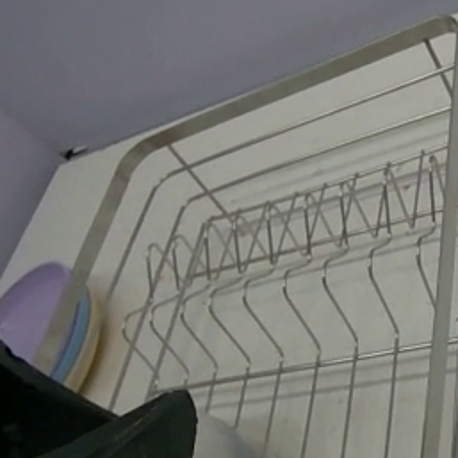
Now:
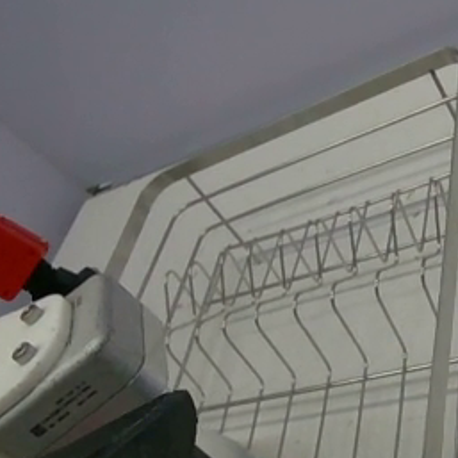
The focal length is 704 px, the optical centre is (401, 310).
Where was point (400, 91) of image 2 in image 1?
[392, 60]
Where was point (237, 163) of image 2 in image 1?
[220, 130]
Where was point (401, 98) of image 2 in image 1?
[394, 68]
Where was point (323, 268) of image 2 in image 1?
[311, 242]
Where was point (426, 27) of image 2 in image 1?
out of view
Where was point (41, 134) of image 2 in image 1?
[14, 97]
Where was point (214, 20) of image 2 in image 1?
out of view
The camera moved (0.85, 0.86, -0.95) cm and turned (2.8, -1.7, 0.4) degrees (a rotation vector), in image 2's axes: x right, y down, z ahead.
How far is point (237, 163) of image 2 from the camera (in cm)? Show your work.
Match in image 1: (220, 130)
Lens distortion: small
With the camera's turn undone = (220, 130) rotated by (-2.8, 1.7, -0.4) degrees = (243, 169)
Shift in x = 243 − 237 = 6 px, too small to triangulate
Depth by eye ≈ 77.5 cm
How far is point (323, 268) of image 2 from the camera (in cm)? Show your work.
Match in image 1: (311, 242)
Lens distortion: small
With the camera's turn undone = (311, 242) rotated by (-2.8, 1.7, -0.4) degrees = (332, 277)
Shift in x = 332 − 323 = 9 px, too small to triangulate
Depth by eye ≈ 58.1 cm
